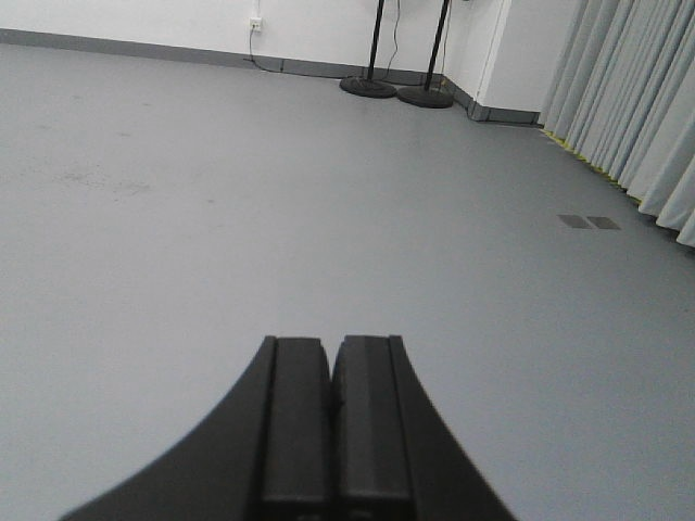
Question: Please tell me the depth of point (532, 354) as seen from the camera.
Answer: 1467 mm.

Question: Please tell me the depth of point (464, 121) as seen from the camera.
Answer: 3267 mm.

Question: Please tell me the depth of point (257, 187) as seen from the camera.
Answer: 2139 mm.

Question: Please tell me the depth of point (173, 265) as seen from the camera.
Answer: 1611 mm.

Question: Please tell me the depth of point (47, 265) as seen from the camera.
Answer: 1533 mm.

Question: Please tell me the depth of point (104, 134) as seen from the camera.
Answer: 2402 mm.

